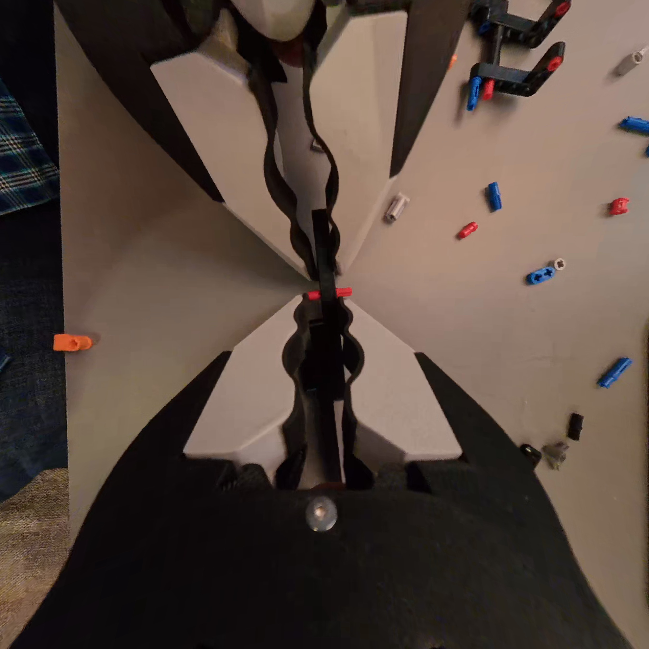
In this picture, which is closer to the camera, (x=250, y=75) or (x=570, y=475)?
(x=250, y=75)

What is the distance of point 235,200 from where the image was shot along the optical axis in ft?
0.33

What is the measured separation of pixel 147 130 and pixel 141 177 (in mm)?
87

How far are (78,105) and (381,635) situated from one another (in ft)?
0.79

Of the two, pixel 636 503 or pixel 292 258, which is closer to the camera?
pixel 292 258

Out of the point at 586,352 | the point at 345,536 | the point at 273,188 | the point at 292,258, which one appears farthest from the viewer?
the point at 586,352

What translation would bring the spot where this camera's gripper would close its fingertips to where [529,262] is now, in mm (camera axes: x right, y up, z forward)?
(127, 23, 17)

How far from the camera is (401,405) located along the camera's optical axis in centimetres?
7.5

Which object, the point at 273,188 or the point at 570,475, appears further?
the point at 570,475

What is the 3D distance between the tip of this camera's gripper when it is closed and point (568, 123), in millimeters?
187

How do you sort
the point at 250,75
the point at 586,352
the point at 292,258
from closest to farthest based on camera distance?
the point at 250,75, the point at 292,258, the point at 586,352

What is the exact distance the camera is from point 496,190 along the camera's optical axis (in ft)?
0.52

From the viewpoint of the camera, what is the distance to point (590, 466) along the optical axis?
0.17 meters

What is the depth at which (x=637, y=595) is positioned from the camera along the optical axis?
177 millimetres

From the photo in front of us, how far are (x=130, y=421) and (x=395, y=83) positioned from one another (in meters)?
0.19

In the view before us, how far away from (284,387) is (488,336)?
0.470ft

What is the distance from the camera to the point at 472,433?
68 mm

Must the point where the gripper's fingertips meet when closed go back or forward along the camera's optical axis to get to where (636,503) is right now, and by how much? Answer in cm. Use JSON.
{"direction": "forward", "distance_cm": 2.4}

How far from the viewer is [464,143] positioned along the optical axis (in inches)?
6.47

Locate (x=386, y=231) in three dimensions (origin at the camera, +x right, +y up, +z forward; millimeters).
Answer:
(37, 55, 162)

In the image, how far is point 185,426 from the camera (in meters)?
0.07

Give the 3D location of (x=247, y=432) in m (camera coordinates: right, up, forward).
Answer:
(-0.019, -0.027, 0.068)

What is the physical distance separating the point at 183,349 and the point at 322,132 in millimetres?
128

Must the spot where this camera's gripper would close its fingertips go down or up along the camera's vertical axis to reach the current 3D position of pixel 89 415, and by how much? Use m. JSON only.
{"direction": "down", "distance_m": 0.065}

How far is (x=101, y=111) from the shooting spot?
0.15m

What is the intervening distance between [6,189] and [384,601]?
0.987 ft

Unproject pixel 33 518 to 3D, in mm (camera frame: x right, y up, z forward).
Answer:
(-859, -571, 803)
